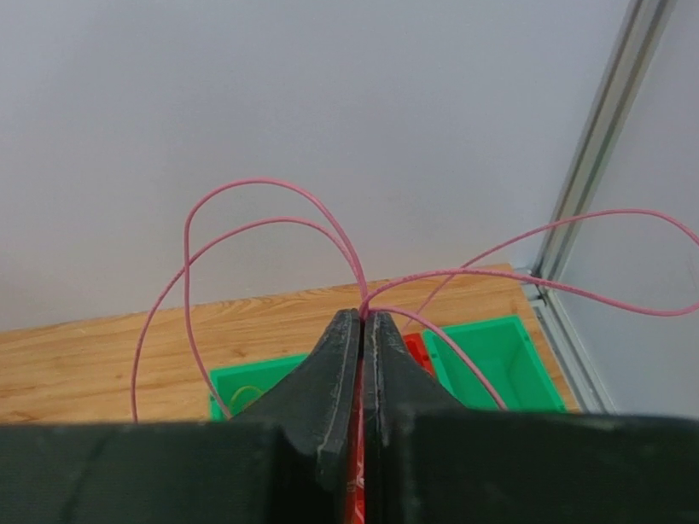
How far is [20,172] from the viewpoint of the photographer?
56.1cm

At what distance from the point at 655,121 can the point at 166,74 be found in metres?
0.488

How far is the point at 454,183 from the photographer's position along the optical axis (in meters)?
0.673

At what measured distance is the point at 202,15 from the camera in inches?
18.68

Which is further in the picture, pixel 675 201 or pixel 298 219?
pixel 298 219

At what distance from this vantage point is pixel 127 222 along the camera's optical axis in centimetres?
63.4

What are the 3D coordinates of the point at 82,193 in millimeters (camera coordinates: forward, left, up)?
(593, 286, 74)

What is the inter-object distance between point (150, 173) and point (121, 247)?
0.395 ft

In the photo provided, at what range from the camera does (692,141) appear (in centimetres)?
51.2

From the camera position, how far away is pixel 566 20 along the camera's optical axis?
533 millimetres

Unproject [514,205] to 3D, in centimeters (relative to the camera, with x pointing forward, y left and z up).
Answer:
(72.0, -21.7, 7.5)

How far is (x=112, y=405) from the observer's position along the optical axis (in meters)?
0.662

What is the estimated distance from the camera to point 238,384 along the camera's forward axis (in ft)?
2.007

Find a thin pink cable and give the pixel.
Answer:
(260,181)

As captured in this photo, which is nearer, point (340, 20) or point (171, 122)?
point (340, 20)

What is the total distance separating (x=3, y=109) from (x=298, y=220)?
1.024 ft

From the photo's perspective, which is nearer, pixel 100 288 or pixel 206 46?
pixel 206 46

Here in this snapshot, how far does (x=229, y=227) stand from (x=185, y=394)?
0.689ft
